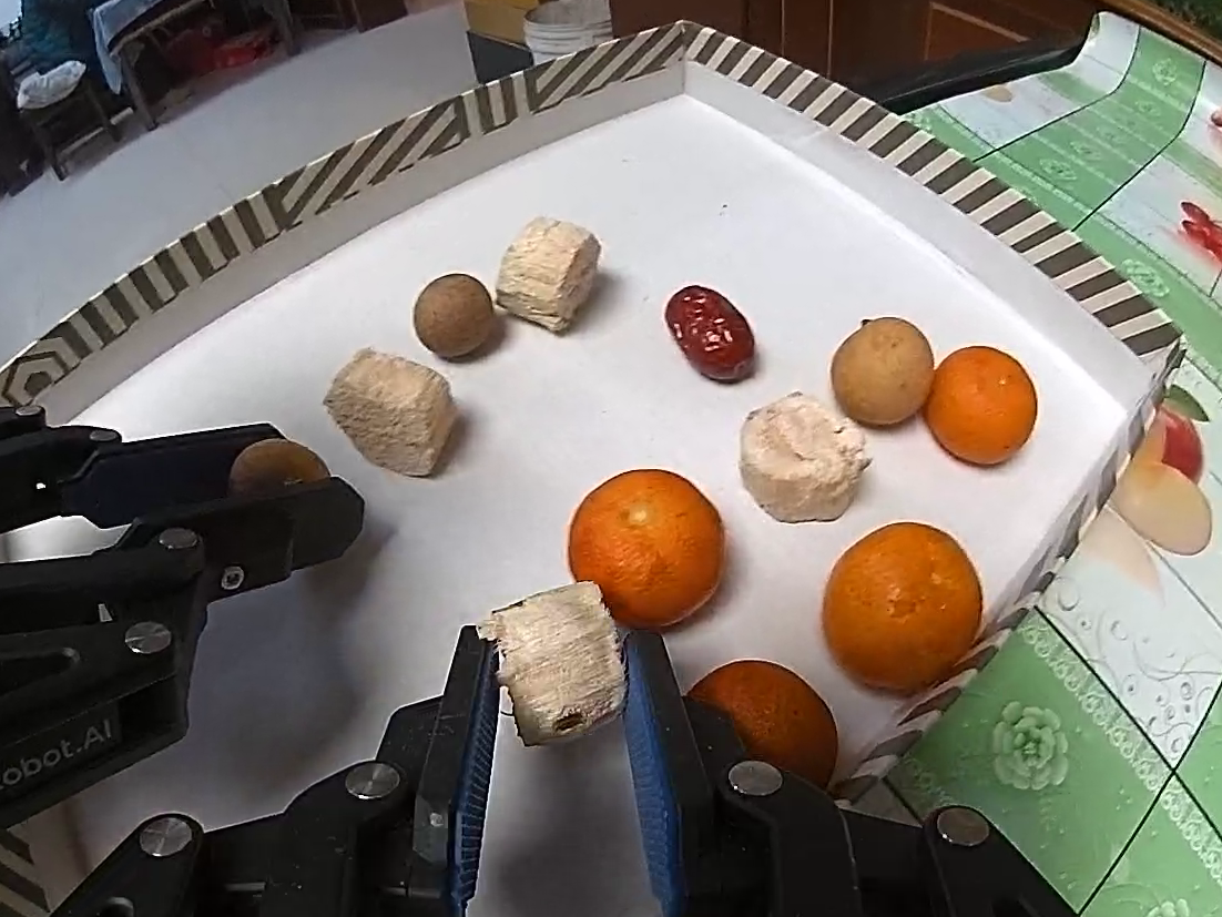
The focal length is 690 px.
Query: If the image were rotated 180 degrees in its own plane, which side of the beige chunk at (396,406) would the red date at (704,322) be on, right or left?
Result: left
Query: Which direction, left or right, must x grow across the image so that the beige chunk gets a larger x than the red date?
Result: left
